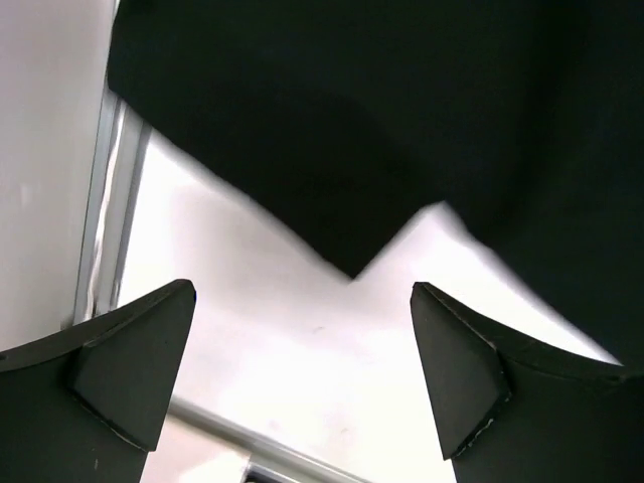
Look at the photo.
**camera to the spot at x=223, y=54 distance pls**
22.5 cm.

**quick check: the spot at x=433, y=437 or the spot at x=138, y=116 closer to cam?**
The spot at x=138, y=116.

**Say the depth of the spot at x=99, y=38.**
26.9 cm.

